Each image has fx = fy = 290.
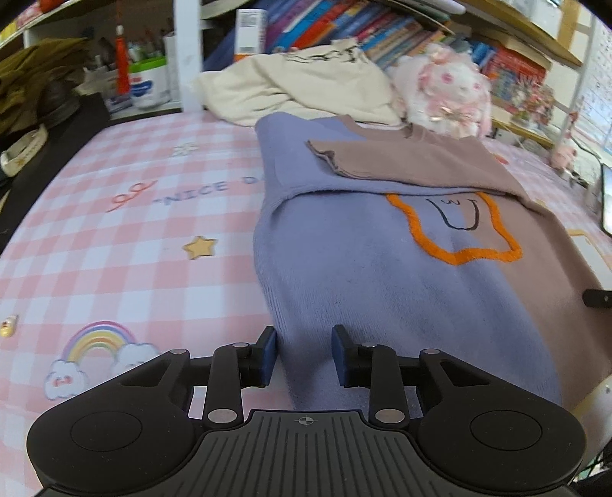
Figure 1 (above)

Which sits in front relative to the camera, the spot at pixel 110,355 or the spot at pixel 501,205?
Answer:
spot at pixel 110,355
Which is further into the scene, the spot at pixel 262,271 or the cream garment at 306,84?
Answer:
cream garment at 306,84
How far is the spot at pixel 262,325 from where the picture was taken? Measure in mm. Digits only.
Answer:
175
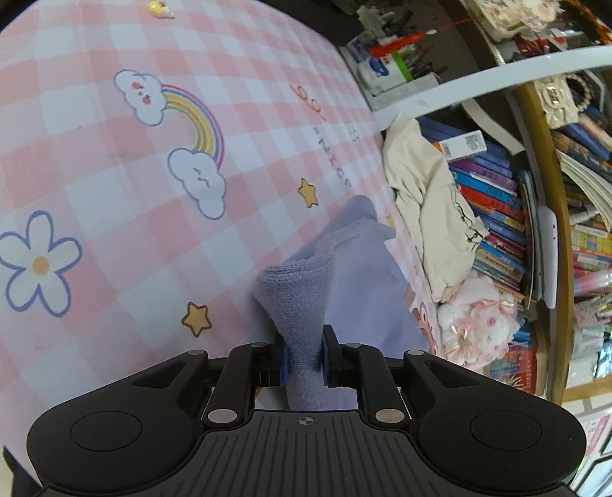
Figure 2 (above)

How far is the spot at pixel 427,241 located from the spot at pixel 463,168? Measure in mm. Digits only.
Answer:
200
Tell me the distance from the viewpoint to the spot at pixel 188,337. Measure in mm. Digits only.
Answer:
119
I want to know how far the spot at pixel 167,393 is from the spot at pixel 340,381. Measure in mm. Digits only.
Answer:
61
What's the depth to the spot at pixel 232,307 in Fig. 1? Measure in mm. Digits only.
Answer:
182
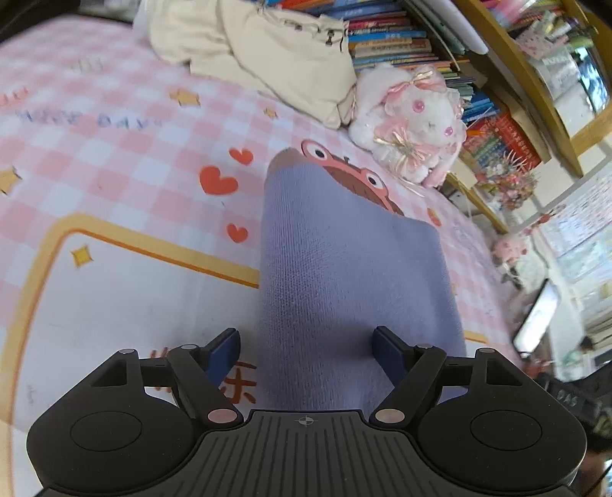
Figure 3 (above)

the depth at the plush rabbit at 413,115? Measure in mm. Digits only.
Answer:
350
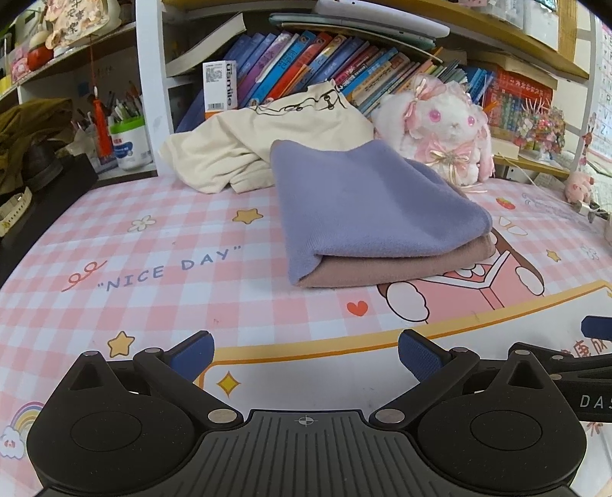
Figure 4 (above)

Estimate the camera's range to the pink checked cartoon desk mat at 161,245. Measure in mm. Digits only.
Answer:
284
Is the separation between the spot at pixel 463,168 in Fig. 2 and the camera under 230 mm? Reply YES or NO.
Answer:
NO
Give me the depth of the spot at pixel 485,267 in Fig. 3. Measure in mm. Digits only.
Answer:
502
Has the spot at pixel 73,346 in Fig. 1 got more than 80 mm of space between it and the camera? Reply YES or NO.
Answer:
YES
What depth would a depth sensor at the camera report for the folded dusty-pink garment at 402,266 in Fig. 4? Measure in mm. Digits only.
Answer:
232
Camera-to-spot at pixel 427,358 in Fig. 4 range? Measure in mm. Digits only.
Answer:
105
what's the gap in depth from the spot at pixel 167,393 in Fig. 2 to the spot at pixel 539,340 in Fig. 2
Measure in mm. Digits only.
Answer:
532
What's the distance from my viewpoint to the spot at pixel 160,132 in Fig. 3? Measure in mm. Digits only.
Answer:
208
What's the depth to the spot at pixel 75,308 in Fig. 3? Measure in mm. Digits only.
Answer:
116
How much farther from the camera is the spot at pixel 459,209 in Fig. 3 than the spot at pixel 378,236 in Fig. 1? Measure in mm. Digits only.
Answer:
365
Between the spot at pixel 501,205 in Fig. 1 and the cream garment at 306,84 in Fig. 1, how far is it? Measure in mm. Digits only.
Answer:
346
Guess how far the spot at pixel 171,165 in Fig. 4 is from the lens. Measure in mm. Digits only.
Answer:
387
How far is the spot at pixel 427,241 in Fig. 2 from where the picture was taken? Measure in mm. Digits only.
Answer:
481
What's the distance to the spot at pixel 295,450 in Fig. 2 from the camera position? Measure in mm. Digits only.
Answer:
49
